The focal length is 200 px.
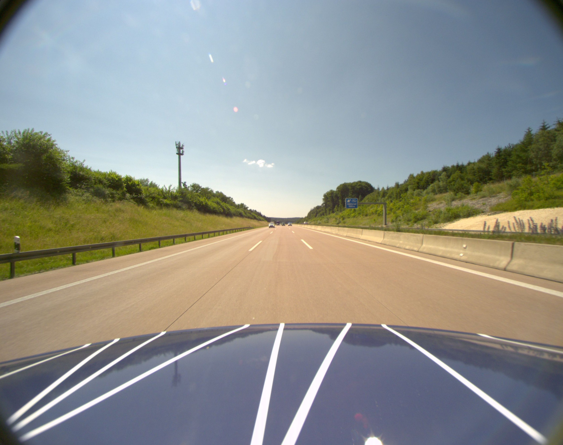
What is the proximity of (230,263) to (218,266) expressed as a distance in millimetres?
702

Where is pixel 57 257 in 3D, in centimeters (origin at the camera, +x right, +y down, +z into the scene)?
(-917, 133, 803)

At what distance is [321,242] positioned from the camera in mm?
15287

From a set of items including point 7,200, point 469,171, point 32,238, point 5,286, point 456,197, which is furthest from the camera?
point 469,171

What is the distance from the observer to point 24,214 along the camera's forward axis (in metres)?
12.6

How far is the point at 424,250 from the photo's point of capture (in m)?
8.77

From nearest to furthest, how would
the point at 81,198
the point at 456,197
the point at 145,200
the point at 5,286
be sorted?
the point at 5,286 < the point at 81,198 < the point at 145,200 < the point at 456,197

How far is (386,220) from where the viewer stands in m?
56.6

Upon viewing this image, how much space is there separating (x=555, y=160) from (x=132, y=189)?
86.7 metres

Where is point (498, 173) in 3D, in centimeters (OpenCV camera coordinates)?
(6506, -1548, 5959)

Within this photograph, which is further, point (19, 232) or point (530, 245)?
point (19, 232)

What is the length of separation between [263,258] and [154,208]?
28.3m

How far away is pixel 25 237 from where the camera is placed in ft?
35.4

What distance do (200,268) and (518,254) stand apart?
9738 mm

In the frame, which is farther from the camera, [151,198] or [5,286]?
[151,198]

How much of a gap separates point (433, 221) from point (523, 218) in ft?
48.0

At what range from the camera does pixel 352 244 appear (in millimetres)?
13406

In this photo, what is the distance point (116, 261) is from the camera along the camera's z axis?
9608 mm

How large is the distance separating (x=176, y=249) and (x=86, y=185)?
1596cm

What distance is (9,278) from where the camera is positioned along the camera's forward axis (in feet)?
23.2

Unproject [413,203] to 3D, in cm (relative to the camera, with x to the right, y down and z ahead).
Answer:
(4257, -686, 6411)

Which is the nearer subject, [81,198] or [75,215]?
[75,215]

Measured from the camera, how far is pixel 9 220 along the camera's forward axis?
11.3m
